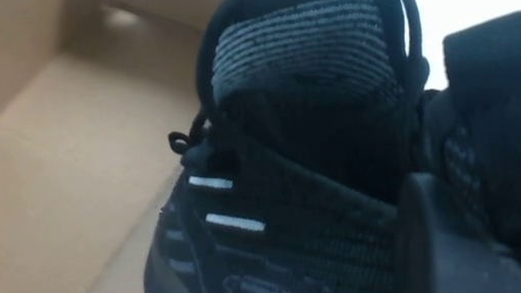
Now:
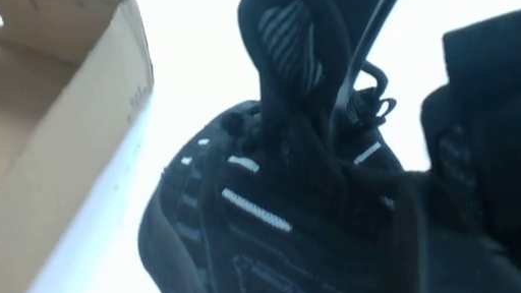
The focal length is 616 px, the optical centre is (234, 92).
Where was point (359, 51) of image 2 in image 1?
moved
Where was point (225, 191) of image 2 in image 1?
moved
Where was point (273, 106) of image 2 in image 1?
moved
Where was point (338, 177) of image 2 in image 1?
moved
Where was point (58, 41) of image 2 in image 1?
[206, 11]
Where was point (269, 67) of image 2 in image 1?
moved
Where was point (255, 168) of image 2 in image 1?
moved
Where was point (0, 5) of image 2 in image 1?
out of view
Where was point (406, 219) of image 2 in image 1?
on the gripper
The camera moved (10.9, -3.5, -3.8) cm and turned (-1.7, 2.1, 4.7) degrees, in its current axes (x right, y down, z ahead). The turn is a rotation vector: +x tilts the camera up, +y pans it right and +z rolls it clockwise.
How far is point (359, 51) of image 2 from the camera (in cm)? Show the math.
Match in image 1: it moved, so can't triangulate
Depth by eye ≈ 16.8 cm
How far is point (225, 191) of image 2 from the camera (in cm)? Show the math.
Match in image 1: it moved, so can't triangulate
Depth by eye ≈ 15.3 cm
